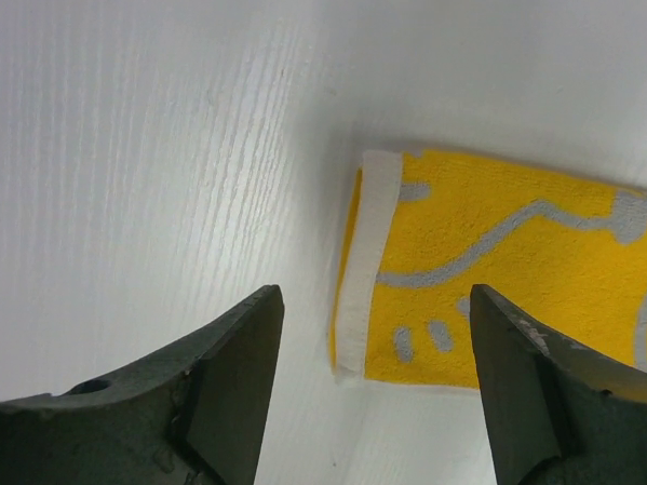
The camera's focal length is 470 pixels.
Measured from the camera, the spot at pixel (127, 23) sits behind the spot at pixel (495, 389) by 82 mm.
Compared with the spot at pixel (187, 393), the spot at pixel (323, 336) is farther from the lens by 159 mm.
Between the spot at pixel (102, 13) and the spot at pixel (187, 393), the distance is 175 mm.
